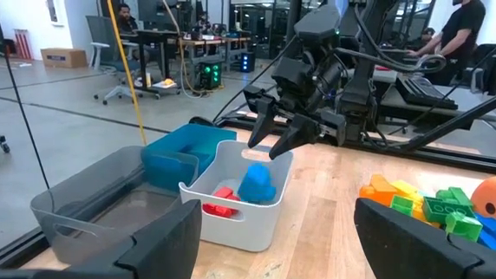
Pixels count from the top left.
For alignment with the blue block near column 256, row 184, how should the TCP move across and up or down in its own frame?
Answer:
left 0.002 meters / down 0.130 meters
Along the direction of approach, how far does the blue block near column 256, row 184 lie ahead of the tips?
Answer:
0.300 meters
